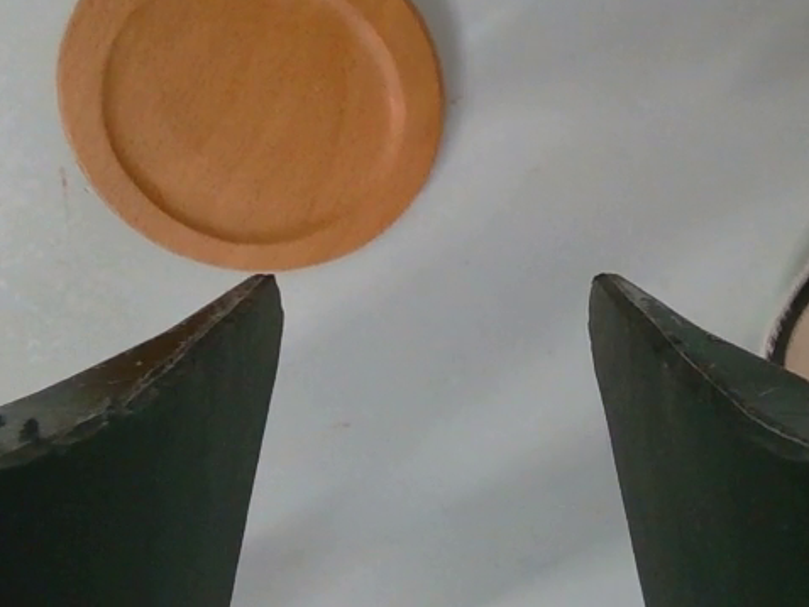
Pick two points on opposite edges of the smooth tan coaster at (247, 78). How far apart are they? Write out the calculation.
True span: about 9.0 cm
Opposite edges: (60, 92), (442, 92)
Span in pixels = 442 - 60 = 382 px
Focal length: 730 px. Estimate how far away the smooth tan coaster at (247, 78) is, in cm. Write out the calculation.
Depth = focal length * true span / span in pixels = 730 * 9.0 / 382 = 17.2 cm
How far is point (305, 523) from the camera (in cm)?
25.3
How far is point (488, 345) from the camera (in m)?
0.222
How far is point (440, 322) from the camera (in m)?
0.216
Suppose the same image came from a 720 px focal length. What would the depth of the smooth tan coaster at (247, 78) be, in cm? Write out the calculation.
Depth = focal length * true span / span in pixels = 720 * 9.0 / 382 = 17.0 cm
